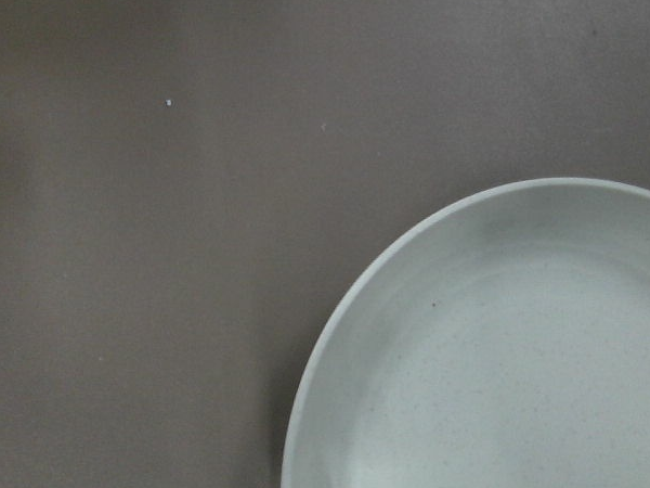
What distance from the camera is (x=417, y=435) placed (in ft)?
0.57

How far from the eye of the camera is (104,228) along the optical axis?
18.2 centimetres

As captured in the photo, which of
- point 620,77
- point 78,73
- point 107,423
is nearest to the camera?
point 107,423

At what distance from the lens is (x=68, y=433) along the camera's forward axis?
167 mm

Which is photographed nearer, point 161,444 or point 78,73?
point 161,444

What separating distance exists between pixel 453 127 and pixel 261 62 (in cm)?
8.1

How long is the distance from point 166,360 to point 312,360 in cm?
6.0

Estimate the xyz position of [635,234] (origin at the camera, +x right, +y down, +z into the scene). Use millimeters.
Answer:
(113, -3, 183)

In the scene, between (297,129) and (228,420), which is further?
(297,129)

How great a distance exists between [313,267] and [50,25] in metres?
0.14

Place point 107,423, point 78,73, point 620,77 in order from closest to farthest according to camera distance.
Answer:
1. point 107,423
2. point 78,73
3. point 620,77

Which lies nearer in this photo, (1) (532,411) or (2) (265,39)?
(1) (532,411)

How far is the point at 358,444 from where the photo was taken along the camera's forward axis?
0.556 ft

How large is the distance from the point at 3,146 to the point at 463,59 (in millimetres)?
182

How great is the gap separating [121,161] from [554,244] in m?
0.16

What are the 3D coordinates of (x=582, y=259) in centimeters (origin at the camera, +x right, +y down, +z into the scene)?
(9.7, 0.6, 19.0)

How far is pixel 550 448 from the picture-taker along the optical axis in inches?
7.03

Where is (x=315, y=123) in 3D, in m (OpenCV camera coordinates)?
(-0.004, -0.048, 0.199)

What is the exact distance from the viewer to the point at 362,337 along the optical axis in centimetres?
16.6

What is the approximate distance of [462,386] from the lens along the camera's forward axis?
180 millimetres

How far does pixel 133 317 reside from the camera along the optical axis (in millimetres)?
177

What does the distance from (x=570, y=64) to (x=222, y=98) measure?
0.15m

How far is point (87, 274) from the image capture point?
0.18 m
